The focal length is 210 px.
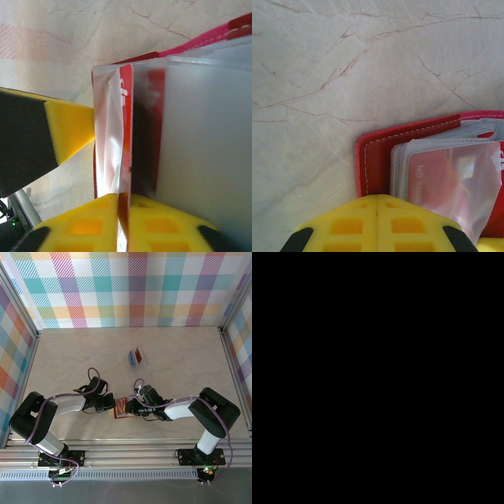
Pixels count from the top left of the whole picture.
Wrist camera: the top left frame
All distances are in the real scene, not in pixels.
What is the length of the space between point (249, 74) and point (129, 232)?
2.36 inches

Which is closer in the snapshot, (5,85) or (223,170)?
(223,170)

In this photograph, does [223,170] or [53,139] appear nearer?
[223,170]

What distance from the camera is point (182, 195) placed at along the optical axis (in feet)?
0.275

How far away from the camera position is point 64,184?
0.201 metres

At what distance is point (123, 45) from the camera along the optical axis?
116 millimetres

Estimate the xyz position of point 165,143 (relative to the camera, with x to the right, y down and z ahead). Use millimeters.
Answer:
(17, 8, 88)

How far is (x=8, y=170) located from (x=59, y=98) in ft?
0.321

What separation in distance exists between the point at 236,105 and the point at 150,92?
0.036 m

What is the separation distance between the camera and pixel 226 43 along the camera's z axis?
0.238 feet

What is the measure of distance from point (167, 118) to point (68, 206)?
159 millimetres

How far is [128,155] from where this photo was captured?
0.077m

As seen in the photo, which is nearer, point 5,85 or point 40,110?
point 40,110

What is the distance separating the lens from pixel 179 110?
0.267 ft

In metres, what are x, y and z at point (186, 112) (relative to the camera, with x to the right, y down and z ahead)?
(0.023, -0.005, 0.079)

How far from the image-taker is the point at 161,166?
0.090m

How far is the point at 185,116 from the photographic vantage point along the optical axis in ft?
0.261
